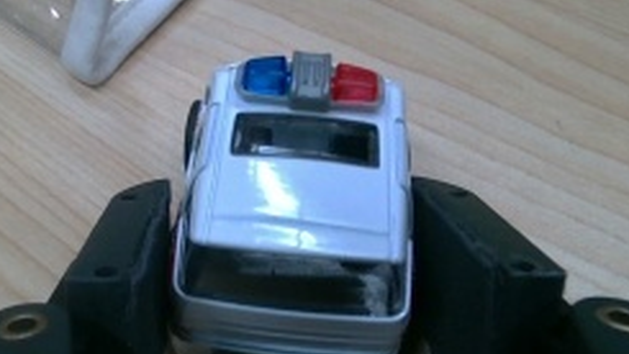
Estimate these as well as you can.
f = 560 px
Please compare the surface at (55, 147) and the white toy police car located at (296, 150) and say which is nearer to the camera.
white toy police car located at (296, 150)
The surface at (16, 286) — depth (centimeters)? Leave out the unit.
10.5
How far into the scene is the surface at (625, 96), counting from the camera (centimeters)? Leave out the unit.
14.7
